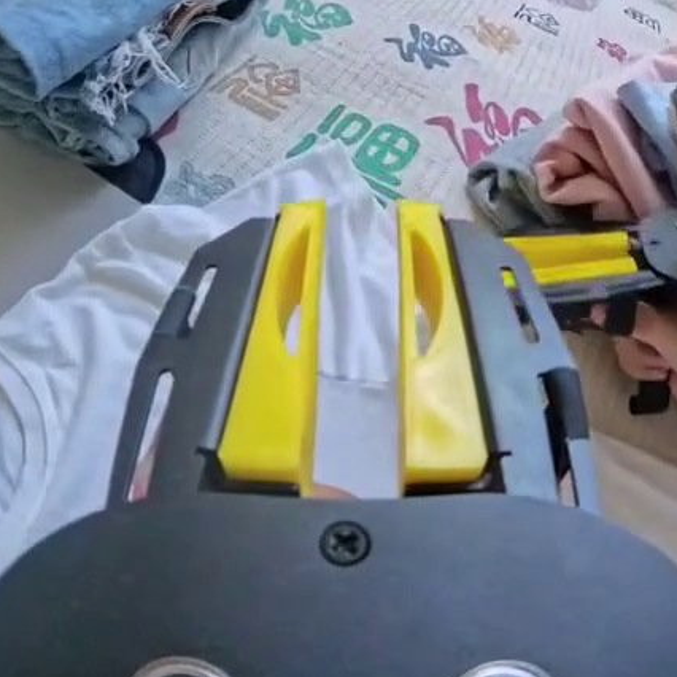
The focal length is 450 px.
**depth of the surface at <51, 181>
I need it in millimeters. Digits only.**
311

**Which is closer to where the photo was taken from, the surface at <544, 72> or the surface at <509, 189>?**
surface at <509, 189>

**Compare the depth of the surface at <153, 269> and the surface at <302, 167>; which is closer to the camera?**
surface at <153, 269>

